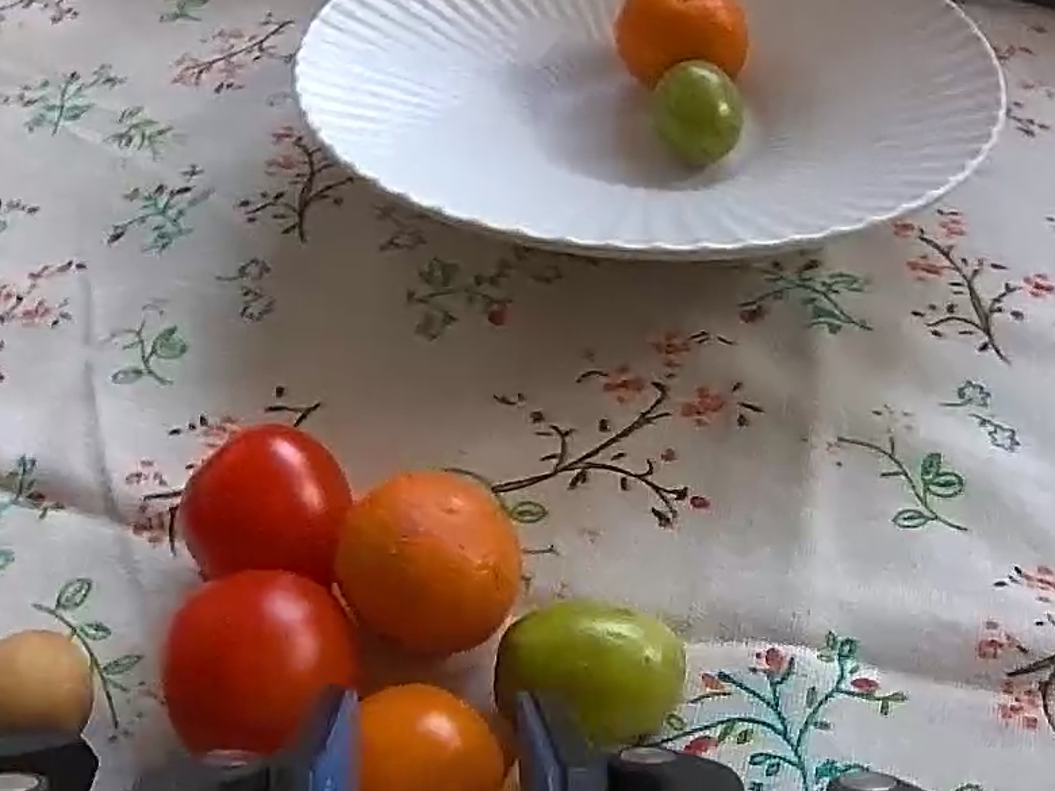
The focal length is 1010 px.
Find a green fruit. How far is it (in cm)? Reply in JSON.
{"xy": [606, 661], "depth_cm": 17.6}
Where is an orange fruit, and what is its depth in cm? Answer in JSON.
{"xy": [674, 20], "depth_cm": 28.2}
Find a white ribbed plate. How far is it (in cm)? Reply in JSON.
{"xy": [463, 75], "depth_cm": 30.9}
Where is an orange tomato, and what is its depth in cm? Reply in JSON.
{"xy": [433, 759], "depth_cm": 16.6}
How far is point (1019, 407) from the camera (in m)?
0.223
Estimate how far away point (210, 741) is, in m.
0.182
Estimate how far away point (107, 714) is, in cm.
20.7
